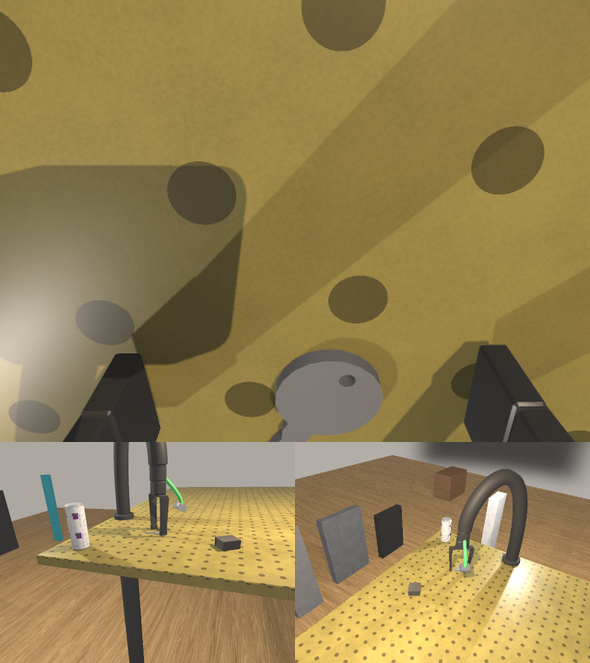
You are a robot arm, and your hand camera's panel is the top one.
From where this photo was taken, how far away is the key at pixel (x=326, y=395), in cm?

approximately 9.5 cm

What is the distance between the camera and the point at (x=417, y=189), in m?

approximately 0.075 m

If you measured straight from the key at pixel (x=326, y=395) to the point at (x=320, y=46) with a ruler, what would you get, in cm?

approximately 7.7 cm

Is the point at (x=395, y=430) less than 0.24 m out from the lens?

yes

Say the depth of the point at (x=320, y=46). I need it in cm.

approximately 6.4 cm

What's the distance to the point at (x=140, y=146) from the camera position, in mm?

approximately 71 mm

